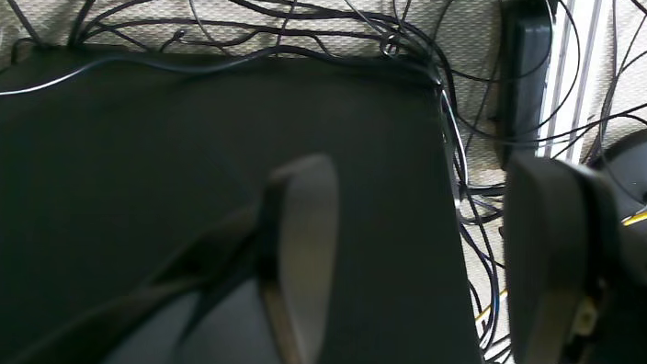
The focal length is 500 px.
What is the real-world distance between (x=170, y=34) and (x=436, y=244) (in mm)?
454

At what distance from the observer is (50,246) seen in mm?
371

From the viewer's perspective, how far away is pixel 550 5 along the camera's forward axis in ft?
1.789

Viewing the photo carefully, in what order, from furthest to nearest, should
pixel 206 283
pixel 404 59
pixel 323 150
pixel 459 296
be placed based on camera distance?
pixel 404 59, pixel 323 150, pixel 459 296, pixel 206 283

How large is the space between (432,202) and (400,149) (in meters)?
0.081

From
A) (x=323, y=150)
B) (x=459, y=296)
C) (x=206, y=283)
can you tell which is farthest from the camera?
(x=323, y=150)

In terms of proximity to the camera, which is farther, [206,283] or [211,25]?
[211,25]

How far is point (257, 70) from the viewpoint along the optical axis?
603 millimetres

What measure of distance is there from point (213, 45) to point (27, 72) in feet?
0.618

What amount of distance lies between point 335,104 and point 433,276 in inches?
10.17

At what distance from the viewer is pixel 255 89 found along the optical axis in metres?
0.561

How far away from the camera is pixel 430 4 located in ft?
1.933

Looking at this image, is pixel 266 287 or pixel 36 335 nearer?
pixel 266 287

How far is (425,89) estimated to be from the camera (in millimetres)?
551

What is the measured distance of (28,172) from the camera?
0.449 metres

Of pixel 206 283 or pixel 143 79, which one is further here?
pixel 143 79

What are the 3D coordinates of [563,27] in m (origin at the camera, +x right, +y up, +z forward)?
(0.280, 0.183, 0.554)

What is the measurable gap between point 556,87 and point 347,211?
1.250 ft

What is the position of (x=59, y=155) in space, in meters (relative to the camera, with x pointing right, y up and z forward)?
(-0.209, 0.019, 0.465)

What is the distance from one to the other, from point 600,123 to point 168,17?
0.562m

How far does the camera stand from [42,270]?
1.159 feet

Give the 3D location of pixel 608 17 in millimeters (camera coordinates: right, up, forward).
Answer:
(343, 201, 561)

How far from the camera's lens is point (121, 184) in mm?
428
